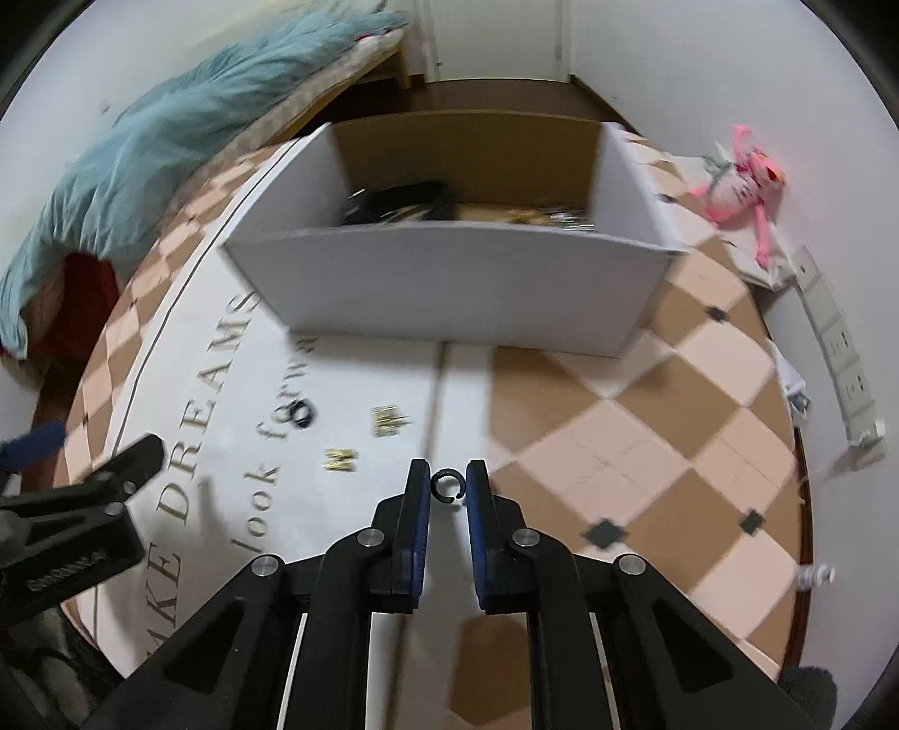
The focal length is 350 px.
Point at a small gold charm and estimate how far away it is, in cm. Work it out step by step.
Pixel: (388, 419)
Edges: (372, 422), (408, 419)
Size in the image = √((408 - 372)² + (422 - 419)²) = 36 px
Real size ≈ 1.6 cm
Distance from the camera = focal length × real size / size in the image = 350 × 1.6 / 36 = 15.6 cm
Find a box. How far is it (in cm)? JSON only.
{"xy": [476, 282], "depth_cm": 12.5}
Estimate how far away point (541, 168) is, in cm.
18.0
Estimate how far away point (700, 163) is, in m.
0.59
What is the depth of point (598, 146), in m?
0.16
